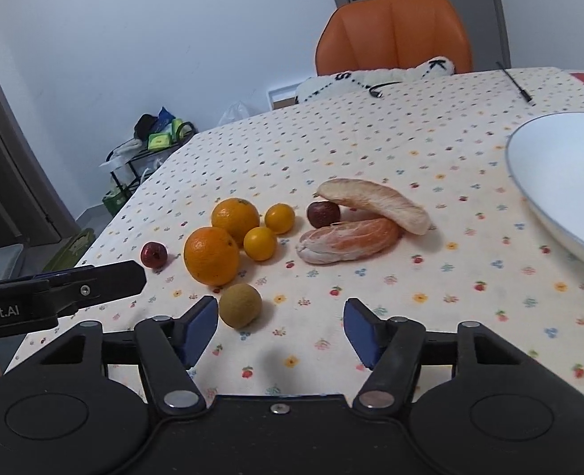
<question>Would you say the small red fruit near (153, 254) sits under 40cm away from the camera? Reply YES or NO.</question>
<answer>YES</answer>
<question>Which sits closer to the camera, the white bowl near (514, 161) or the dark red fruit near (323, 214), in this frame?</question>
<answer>the white bowl</answer>
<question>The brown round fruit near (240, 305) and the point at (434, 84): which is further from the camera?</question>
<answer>the point at (434, 84)</answer>
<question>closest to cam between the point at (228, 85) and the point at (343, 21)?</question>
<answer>the point at (343, 21)</answer>
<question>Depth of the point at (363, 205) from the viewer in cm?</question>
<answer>approximately 22.2cm</answer>
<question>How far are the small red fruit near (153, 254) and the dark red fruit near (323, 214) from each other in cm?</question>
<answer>approximately 15.0cm</answer>
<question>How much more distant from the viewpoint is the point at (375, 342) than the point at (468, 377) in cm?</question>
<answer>approximately 3.4cm</answer>
